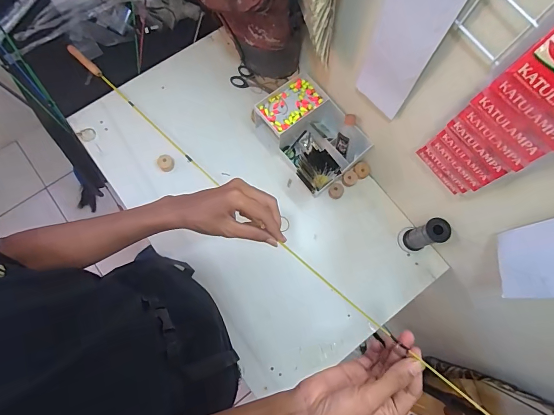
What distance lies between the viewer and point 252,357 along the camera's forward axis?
2.323 feet

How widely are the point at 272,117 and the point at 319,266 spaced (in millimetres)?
339

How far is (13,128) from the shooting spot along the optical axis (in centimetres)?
136.3

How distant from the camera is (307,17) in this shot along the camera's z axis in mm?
556

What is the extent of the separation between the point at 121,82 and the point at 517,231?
2.846ft

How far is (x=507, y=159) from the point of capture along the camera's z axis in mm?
429

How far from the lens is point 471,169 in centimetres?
49.9

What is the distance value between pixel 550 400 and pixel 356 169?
64.7 cm

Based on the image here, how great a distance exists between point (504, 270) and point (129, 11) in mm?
960

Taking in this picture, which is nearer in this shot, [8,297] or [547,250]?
[8,297]

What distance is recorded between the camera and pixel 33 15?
82.8 cm

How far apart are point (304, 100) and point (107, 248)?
509mm

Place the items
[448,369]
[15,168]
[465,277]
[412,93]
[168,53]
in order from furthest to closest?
[15,168], [448,369], [168,53], [465,277], [412,93]

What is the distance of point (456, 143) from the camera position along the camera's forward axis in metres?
0.489

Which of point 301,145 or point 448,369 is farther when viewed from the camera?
point 448,369

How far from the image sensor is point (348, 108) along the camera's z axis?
0.719 metres

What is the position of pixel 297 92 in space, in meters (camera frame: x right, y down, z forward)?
(0.045, -0.255, 0.761)

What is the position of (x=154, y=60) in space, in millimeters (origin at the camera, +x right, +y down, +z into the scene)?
(-306, -368, 859)

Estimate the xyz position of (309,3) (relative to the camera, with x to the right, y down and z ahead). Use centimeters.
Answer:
(4.8, -30.1, 50.8)

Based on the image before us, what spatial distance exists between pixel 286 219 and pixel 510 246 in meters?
0.418

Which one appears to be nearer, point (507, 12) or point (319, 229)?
point (507, 12)

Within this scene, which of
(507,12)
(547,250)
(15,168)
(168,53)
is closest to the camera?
(507,12)

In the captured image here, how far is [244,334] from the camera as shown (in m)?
0.732
